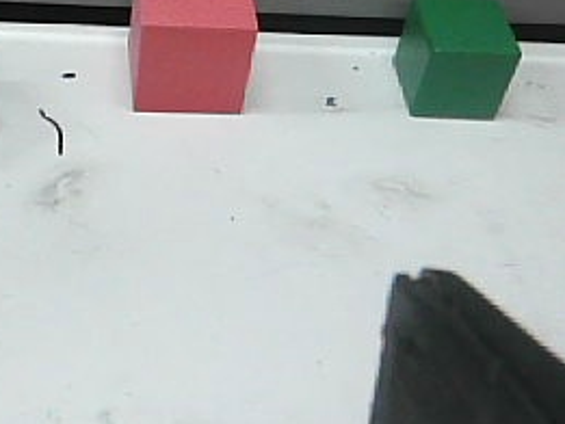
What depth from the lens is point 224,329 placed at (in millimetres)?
476

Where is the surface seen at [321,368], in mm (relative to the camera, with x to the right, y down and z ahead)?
(16, 67, 472)

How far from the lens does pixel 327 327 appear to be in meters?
0.49

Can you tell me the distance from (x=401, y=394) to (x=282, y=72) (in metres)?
0.49

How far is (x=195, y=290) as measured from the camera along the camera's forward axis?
48.8 centimetres

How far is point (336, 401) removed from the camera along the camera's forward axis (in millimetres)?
463

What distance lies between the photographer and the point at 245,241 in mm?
513

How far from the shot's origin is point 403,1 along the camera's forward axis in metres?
0.62

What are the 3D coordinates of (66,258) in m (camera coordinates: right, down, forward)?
(-0.099, 0.022, 0.486)

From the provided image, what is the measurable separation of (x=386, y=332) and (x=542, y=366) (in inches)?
1.01

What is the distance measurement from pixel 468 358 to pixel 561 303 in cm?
43.8

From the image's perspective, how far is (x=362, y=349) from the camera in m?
0.48

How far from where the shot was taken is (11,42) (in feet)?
1.89

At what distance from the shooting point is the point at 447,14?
58.0 centimetres

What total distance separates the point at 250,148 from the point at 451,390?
17.94 inches

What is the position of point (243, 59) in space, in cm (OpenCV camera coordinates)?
(-2.0, -7.8, 53.9)

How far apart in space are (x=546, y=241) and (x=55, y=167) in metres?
0.25

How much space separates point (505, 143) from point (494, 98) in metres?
0.03
